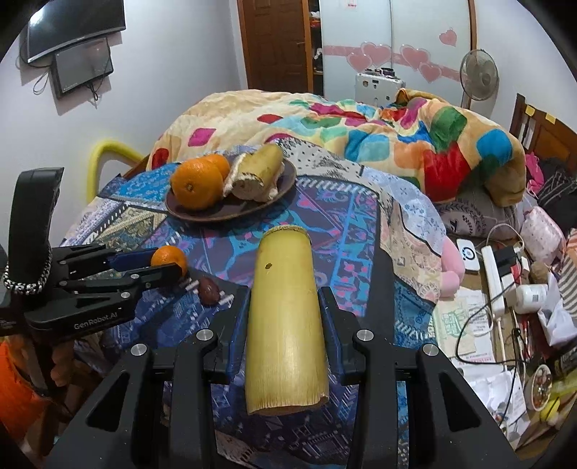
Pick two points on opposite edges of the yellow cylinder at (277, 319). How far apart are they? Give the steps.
Actual size ≈ 3.3 cm
Opposite edges: (248, 321), (321, 318)
Size in pixels = √((321 - 248)² + (321 - 318)²) = 73 px
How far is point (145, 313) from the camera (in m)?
0.177
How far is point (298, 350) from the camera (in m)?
0.081
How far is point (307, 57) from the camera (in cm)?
146.0
